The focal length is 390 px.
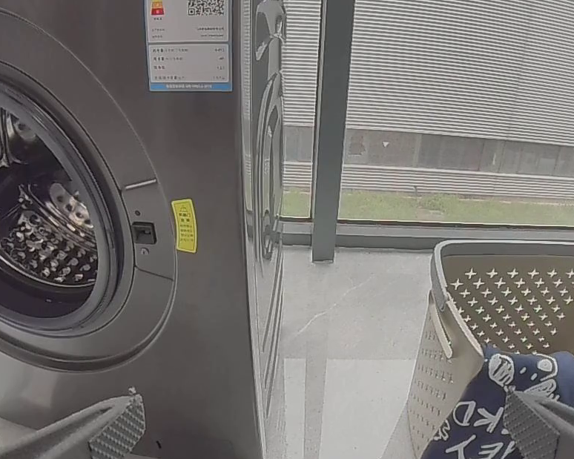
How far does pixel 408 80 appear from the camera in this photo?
100.3 cm

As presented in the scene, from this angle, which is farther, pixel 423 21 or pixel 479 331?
pixel 423 21

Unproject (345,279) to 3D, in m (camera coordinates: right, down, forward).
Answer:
(0.163, 0.139, 1.063)

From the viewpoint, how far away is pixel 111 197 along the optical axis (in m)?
0.35

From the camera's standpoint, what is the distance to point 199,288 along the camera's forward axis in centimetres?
38.2

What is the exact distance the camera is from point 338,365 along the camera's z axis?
31.48 inches

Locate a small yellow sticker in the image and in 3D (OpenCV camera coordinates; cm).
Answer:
(183, 228), at (-9.4, 0.0, 34.6)

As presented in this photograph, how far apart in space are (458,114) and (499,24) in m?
0.29

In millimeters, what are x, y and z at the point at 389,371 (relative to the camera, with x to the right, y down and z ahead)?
(215, 305, 780)

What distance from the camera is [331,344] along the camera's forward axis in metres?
0.85

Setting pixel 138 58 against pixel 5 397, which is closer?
pixel 138 58

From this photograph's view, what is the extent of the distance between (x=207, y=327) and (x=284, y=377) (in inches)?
16.75

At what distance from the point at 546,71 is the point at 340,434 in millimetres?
1121

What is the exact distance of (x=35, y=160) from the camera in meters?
0.65

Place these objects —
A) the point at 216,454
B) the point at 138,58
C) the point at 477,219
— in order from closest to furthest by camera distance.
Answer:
the point at 138,58
the point at 216,454
the point at 477,219

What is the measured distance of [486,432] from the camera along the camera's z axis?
370mm

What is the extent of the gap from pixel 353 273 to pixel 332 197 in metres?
0.23

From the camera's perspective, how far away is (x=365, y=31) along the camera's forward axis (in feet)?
3.10

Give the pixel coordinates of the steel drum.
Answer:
(14,192)
